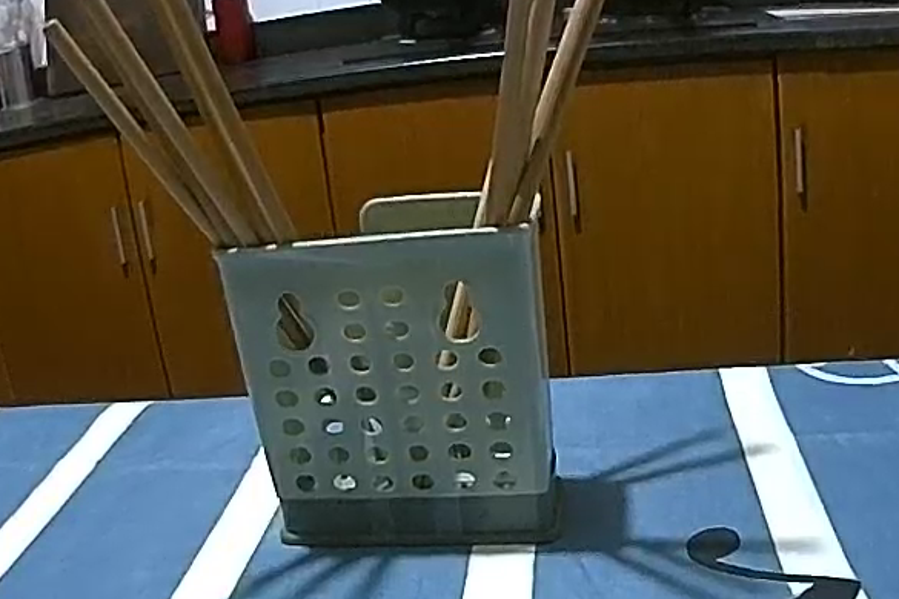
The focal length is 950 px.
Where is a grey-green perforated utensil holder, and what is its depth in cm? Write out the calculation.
Position in the image: (395, 432)
Edges: (374, 201), (400, 545)
Span in pixels = sqrt((400 - 374)**2 + (545 - 201)**2) = 345 px
True span ~ 15.9 cm
Distance = focal length * true span / span in pixels = 950 * 15.9 / 345 = 43.8 cm
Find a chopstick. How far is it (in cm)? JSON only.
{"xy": [140, 140], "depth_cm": 34.6}
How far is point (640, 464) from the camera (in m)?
0.478
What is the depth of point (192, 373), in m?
1.751
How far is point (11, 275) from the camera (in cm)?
169.1
